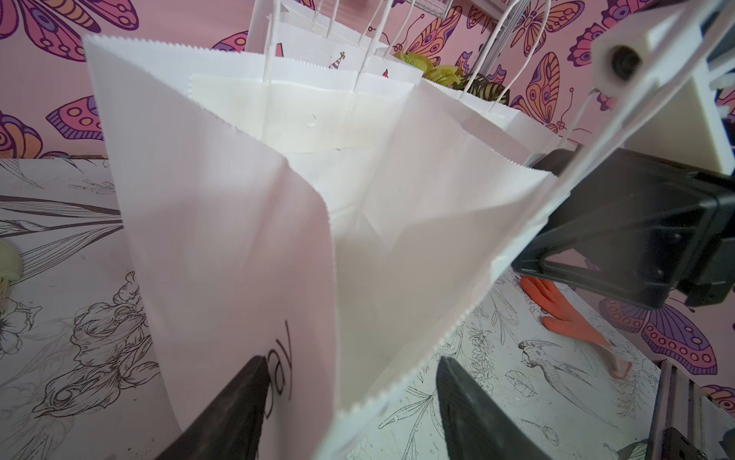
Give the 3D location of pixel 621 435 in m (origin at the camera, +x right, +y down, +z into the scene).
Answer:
(0.384, 0.283, 0.372)

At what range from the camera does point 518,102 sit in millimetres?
683

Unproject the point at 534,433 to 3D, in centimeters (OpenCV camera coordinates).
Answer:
(22.9, 25.0, 33.0)

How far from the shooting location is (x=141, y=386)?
9.15 inches

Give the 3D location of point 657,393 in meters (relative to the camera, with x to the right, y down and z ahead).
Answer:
(0.534, 0.278, 0.456)

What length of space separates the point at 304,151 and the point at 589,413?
0.526 m

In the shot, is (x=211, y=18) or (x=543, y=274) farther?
(x=211, y=18)

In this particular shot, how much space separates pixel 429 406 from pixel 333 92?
334 millimetres

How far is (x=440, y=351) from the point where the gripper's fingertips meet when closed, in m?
0.320

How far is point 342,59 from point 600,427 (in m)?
0.564

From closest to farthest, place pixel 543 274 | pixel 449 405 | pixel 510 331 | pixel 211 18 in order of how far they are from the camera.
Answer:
pixel 449 405 < pixel 543 274 < pixel 211 18 < pixel 510 331

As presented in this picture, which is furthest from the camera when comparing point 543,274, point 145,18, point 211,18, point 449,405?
point 211,18

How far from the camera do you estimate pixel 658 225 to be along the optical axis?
4.83 inches

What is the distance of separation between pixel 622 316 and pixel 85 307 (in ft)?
3.046

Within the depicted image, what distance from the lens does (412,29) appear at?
0.567 meters

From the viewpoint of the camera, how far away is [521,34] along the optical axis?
656 millimetres

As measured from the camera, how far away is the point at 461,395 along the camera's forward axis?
0.264 feet

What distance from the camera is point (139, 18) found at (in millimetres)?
347

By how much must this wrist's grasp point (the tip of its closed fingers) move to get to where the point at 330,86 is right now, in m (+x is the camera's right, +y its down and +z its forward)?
(-0.018, -0.142, 0.086)

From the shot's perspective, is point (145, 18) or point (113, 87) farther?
point (145, 18)

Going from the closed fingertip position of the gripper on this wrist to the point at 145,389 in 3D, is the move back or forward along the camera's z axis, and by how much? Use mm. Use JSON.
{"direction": "forward", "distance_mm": 137}

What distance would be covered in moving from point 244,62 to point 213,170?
73mm

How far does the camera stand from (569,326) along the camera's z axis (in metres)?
0.486

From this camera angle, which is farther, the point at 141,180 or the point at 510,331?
the point at 510,331

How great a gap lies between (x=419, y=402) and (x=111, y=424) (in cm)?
29.5

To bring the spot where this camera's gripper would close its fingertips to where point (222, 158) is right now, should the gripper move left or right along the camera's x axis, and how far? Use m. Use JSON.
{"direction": "left", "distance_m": 0.043}

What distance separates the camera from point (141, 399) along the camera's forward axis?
22.6 cm
